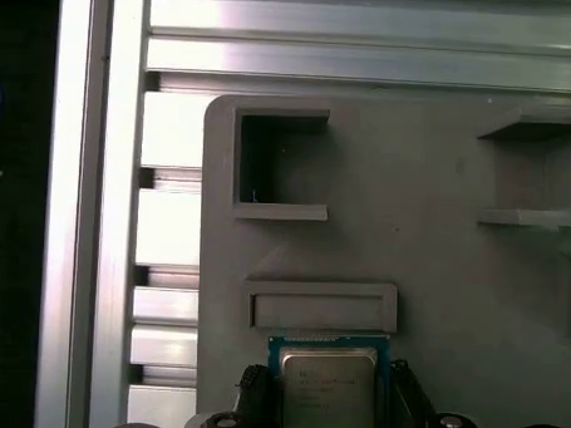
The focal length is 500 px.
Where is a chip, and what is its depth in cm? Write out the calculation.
Pixel: (331, 389)
Endpoints: (281, 396), (383, 396)
Size in the image = 383 - 281 = 102 px
Real size ~ 3.0 cm
Distance from the camera = focal length * real size / size in the image = 500 * 3.0 / 102 = 14.7 cm
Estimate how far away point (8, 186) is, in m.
1.061
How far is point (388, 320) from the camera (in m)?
0.183
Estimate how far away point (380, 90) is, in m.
0.205
